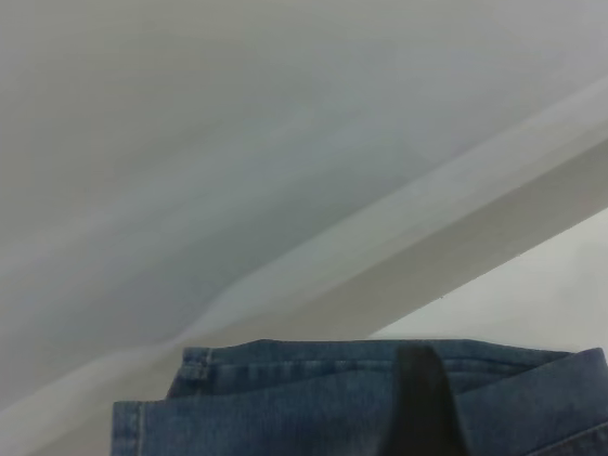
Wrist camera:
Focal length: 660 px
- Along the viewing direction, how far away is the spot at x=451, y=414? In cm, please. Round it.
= 10
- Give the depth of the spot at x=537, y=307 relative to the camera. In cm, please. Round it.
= 42
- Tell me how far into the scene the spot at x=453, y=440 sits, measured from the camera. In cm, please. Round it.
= 9
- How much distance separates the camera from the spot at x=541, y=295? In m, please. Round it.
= 0.42
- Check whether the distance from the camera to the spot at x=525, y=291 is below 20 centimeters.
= No.
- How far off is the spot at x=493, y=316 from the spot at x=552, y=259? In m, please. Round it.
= 0.06
